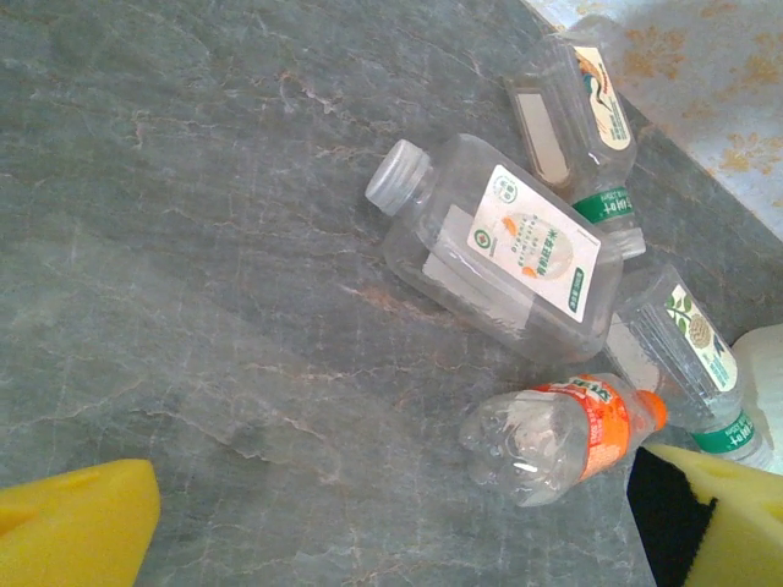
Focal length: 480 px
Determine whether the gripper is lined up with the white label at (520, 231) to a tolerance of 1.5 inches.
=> no
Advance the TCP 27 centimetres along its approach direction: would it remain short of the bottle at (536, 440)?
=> no
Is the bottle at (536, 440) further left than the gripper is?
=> no
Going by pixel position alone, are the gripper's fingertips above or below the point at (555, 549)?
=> Above.
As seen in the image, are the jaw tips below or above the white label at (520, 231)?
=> Below.
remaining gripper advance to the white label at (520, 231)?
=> Roughly 19.6 centimetres.
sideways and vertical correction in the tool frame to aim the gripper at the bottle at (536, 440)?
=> Right 7.1 centimetres / down 9.5 centimetres.
